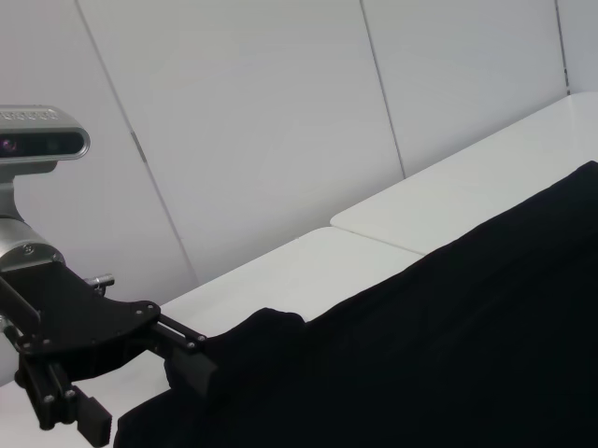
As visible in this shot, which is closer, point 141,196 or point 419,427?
point 419,427

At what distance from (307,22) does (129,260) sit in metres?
0.43

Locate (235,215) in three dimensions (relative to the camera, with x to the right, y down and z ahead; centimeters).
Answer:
(-10.4, -1.6, 85.6)

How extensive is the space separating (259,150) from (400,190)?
0.764 ft

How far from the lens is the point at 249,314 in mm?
660

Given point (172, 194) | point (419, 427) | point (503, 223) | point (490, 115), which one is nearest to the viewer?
point (419, 427)

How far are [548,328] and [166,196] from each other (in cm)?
53.5

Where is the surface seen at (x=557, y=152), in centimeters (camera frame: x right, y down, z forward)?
(37.0, -10.7, 83.6)

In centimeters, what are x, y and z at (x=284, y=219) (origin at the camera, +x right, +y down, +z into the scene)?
(-3.2, -0.9, 89.2)

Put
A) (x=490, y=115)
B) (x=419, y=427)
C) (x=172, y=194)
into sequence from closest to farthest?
1. (x=419, y=427)
2. (x=172, y=194)
3. (x=490, y=115)

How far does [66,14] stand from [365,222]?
0.47 m

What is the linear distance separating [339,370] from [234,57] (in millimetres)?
492

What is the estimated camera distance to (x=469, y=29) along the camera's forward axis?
95.2 cm

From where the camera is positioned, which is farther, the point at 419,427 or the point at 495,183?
the point at 495,183

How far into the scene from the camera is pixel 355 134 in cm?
91.0

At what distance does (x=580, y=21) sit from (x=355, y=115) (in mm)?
443

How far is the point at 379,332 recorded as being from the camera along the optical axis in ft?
1.75

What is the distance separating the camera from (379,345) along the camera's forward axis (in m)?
0.51

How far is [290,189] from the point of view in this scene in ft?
2.90

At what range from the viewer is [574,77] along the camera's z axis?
1060 mm

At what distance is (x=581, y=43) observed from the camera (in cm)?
100.9

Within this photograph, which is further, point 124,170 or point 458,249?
point 124,170

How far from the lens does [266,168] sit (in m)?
0.86
